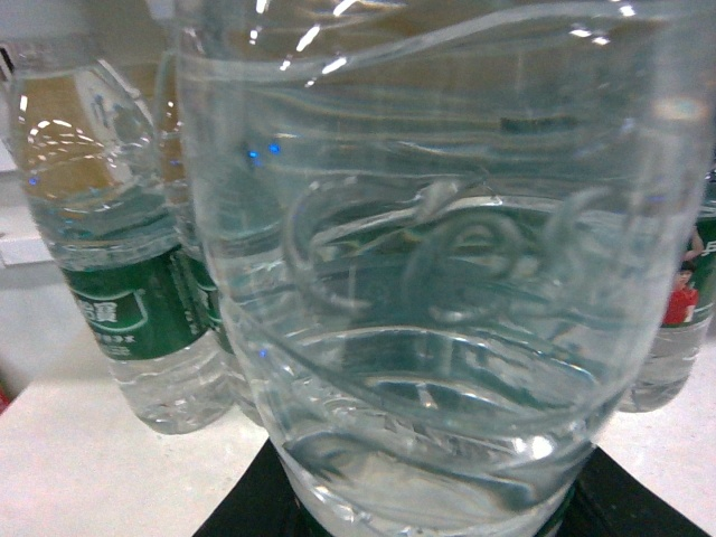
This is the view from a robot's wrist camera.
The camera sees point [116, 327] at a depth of 218mm.
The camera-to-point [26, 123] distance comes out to 173mm.
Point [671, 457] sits 224mm from the camera.
